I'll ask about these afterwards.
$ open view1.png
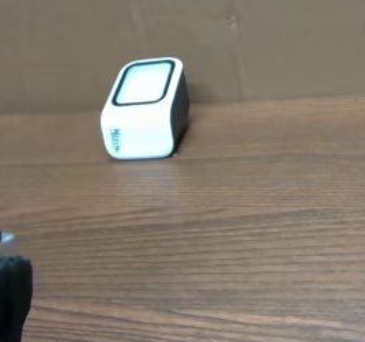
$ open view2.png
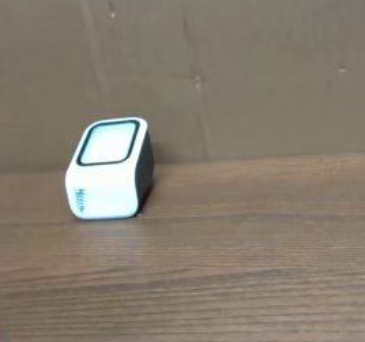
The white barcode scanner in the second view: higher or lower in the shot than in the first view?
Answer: lower
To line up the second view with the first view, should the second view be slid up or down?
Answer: up
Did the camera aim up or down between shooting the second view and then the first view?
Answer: down
